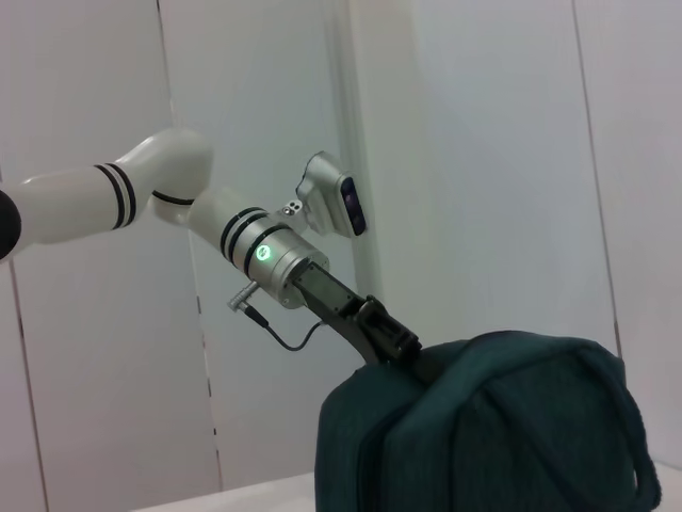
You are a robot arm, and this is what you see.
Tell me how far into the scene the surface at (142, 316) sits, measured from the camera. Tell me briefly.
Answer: 4.7 feet from the camera.
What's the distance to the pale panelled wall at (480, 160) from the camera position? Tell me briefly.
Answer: 3.1 feet or so.
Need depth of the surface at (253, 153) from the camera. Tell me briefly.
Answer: The depth is 4.9 feet.
